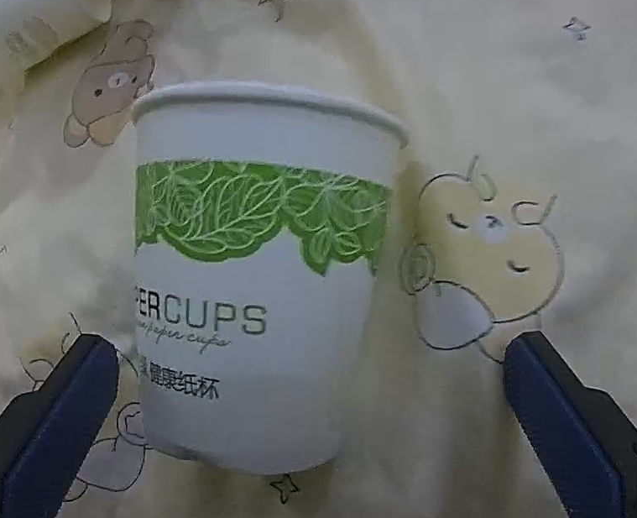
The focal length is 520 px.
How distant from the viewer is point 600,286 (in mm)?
122

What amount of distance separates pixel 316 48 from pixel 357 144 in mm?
88

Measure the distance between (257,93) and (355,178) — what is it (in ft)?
0.09

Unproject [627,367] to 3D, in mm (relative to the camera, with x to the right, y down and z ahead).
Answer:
(80, 30, 116)

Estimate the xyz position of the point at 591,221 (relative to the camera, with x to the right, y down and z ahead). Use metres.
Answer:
(0.075, -0.009, 0.128)

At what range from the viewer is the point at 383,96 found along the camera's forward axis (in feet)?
0.53

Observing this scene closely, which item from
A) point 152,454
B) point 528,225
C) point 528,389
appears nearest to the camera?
point 528,389

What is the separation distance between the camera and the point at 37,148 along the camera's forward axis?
220mm

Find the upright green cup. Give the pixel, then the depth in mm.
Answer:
(261,278), 102 mm

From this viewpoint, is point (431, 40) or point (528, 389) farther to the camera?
point (431, 40)

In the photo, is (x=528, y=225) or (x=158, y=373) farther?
(x=528, y=225)

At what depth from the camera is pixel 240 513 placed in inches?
5.71

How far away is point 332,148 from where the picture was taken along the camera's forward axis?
4.07 inches

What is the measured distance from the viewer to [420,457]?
0.13 metres

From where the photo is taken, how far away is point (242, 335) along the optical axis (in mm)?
103

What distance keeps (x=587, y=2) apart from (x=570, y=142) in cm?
5.7

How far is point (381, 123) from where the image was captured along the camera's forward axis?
10.9 centimetres

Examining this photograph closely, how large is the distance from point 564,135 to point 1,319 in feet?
0.68
